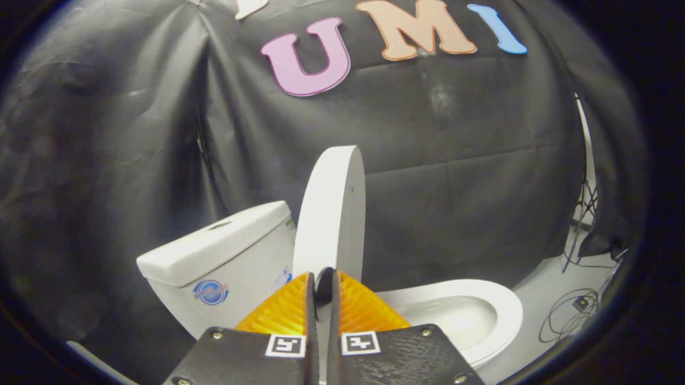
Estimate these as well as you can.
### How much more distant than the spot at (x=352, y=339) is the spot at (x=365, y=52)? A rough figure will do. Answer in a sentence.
The depth of the spot at (x=365, y=52) minus the depth of the spot at (x=352, y=339) comes out to 53 centimetres.

